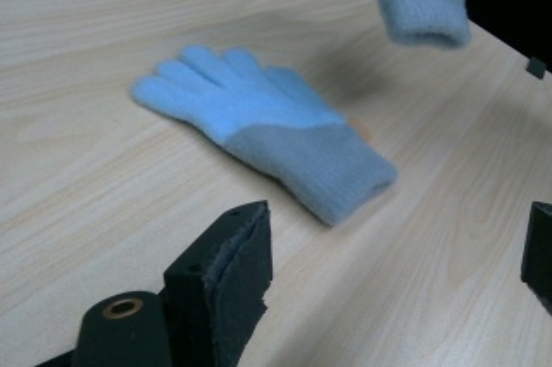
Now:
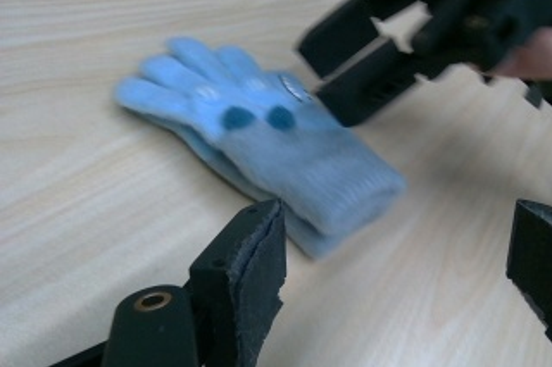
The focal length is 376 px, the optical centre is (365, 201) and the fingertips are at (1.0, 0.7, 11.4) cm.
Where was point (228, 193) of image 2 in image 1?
[245, 174]
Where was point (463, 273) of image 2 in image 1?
[476, 235]
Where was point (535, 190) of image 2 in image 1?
[546, 150]
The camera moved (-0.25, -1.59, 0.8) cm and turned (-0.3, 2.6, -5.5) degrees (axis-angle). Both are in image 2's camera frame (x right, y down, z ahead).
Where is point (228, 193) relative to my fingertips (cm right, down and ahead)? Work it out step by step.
Same point in image 1: (245, 174)
Lens distortion: small
Without the rotation = (245, 174) rotated by (0.3, -2.6, 5.5) degrees = (229, 159)
Parallax in y = 159 - 193 = -34 px
Pixels from centre = 159 - 201 = -42 px
Depth = (focal length · move down - pixels from centre · move ahead) / parallax = (376 · (-1.59) - (-42) · 0.8) / (-34) = (-597.84 - (-33.6)) / (-34) = -564.24 / (-34) = 16.6 cm
Right of the camera = (x - centre x) · depth / focal length = (228 - 365) · 16.6 / 376 = -6.0 cm
Down from the camera = (y - centre y) · depth / focal length = (193 - 201) · 16.6 / 376 = -0.4 cm
From the fingertips = (right, down, depth) - fingertips = (-6.0, -0.4, 16.6) - (1.0, 0.7, 11.4) = (-7.0, -1.1, 5.2) cm
Between the fingers? no
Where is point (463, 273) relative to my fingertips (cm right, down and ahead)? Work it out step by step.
Same point in image 1: (476, 235)
Lens distortion: small
Without the rotation = (476, 235) rotated by (0.3, -2.6, 5.5) degrees = (454, 242)
Parallax in y = 242 - 273 = -31 px
Pixels from centre = 242 - 201 = 41 px
Depth = (focal length · move down - pixels from centre · move ahead) / parallax = (376 · (-1.59) - 41 · 0.8) / (-31) = (-597.84 - 32.8) / (-31) = -630.64 / (-31) = 20.3 cm
Right of the camera = (x - centre x) · depth / focal length = (463 - 365) · 20.3 / 376 = 5.3 cm
Down from the camera = (y - centre y) · depth / focal length = (273 - 201) · 20.3 / 376 = 3.9 cm
From the fingertips = (right, down, depth) - fingertips = (5.3, 3.9, 20.3) - (1.0, 0.7, 11.4) = (4.3, 3.2, 8.9) cm
Between the fingers? no
